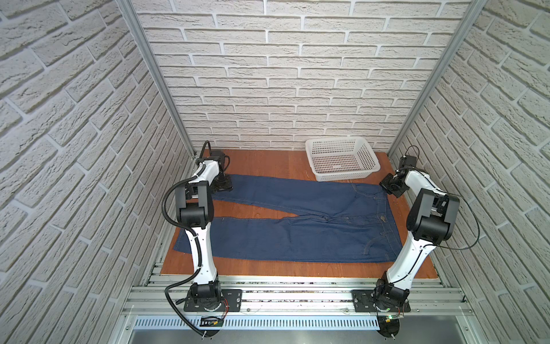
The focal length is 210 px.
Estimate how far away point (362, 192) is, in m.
1.062
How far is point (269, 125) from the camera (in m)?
1.143
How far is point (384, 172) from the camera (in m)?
1.173
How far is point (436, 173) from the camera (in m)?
0.914
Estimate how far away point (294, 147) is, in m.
1.257
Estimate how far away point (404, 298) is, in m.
0.656
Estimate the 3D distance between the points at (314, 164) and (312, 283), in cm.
61.5
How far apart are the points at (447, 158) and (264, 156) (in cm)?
87.5
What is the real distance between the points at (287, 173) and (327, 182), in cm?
22.3
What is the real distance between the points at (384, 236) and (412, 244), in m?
0.341
